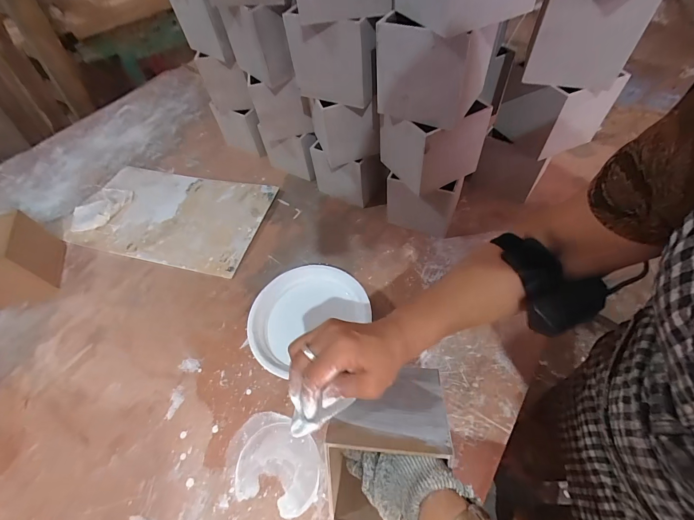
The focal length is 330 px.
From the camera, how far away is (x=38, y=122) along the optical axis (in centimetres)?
167.3

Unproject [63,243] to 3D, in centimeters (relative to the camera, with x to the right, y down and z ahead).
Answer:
(-55.7, -3.3, 64.2)

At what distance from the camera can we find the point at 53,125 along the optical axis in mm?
1636

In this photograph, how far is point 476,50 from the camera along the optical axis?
0.357m

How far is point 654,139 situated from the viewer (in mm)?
229

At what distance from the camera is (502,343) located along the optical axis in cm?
46.9

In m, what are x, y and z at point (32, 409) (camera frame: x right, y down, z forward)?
(-0.456, 0.217, 0.474)

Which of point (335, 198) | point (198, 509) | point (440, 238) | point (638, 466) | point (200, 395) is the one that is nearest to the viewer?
point (638, 466)

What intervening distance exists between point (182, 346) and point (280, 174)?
0.420 metres

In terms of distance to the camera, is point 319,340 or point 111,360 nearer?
point 319,340

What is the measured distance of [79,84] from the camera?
126.9 centimetres

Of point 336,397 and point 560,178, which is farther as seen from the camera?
point 560,178

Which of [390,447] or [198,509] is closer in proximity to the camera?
[390,447]

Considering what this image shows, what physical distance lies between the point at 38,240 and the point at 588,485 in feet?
3.232

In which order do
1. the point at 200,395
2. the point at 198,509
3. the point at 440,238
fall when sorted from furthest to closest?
the point at 440,238
the point at 200,395
the point at 198,509

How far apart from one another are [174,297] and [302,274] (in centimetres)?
24.1

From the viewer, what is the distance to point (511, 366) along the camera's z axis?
1.474 ft

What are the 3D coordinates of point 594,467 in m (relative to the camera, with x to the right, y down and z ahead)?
(0.353, 0.296, 0.465)

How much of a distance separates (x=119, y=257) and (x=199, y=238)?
0.155 meters

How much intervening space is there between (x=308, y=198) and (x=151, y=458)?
0.495 m

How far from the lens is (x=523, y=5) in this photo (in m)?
0.343

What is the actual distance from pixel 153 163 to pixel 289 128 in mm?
403

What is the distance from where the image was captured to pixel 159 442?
439mm
